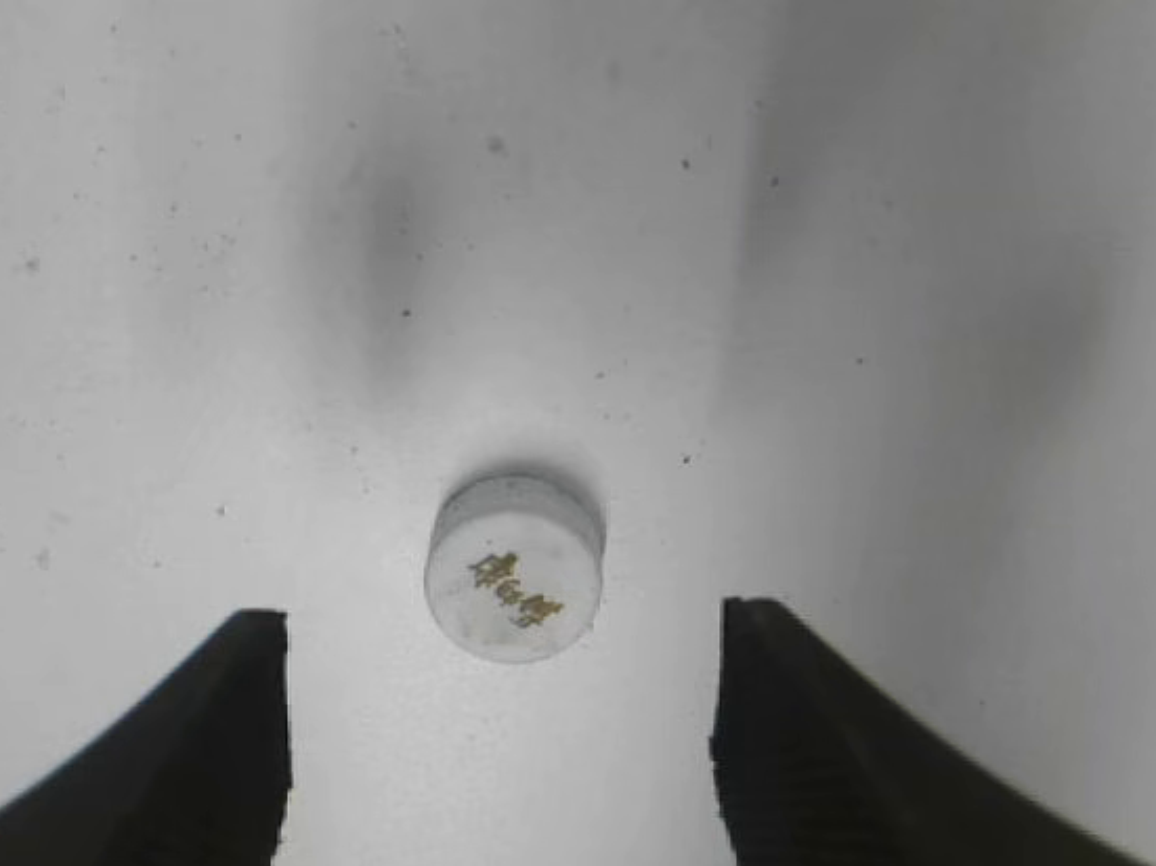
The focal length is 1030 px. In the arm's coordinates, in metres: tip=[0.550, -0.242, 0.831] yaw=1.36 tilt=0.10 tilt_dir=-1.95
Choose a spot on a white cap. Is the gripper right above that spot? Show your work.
White cap: pixel (517, 546)
Spot straight below the gripper: (526, 508)
Offset right in the picture ≈ -0.001 m
Offset up in the picture ≈ -0.006 m
Picture right, in the arm's axes = (cos(yaw), sin(yaw)) = (cos(1.36), sin(1.36)) = (0.209, 0.978)
Picture up, in the arm's axes = (-sin(yaw), cos(yaw)) = (-0.978, 0.209)
Move = offset right × picture right + offset up × picture up = -0.001 × (0.209, 0.978) + (-0.006) × (-0.978, 0.209) = (0.006, -0.002) m
New position = tip + move = (0.550, -0.242) + (0.006, -0.002) = (0.556, -0.244) m
Length of the move = √(0.006² + (-0.002)²) = 0.006 m
Lined up (within 0.02 m)? 0.006 < 0.02, so yes
